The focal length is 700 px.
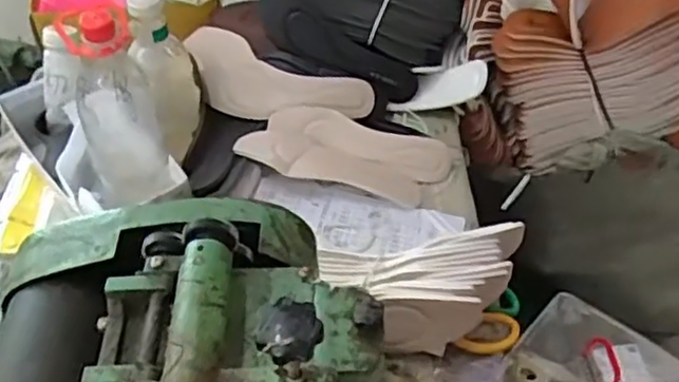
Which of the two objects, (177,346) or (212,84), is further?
(212,84)

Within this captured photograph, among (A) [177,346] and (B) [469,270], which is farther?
(B) [469,270]

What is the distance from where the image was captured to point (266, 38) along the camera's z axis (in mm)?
996

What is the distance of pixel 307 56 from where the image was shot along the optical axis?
100.9 centimetres

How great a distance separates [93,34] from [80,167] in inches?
9.09

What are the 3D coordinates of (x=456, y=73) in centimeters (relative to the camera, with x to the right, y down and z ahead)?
(16.4, -16.5, 98.3)

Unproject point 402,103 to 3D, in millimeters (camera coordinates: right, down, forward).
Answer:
(90, -124, 998)

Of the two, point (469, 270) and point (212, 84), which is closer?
point (469, 270)

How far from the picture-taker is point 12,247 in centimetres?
84.6

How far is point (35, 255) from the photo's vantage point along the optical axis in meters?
0.56

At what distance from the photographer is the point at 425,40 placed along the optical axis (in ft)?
3.24

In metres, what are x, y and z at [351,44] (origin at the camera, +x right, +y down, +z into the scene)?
(0.017, -0.206, 0.993)

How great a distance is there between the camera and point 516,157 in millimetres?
1049

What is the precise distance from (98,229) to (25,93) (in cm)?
43.2

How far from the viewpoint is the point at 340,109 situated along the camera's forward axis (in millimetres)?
961

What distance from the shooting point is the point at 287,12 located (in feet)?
3.22

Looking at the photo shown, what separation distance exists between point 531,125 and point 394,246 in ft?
0.98

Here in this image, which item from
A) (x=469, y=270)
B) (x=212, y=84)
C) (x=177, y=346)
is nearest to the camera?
(x=177, y=346)

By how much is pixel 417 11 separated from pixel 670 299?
2.476 feet

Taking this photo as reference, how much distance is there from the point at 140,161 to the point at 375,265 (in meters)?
0.30

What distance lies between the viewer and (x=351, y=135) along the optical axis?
91.9 cm

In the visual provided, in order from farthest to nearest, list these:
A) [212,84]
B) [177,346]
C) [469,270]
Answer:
[212,84] → [469,270] → [177,346]

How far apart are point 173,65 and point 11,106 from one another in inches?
8.78
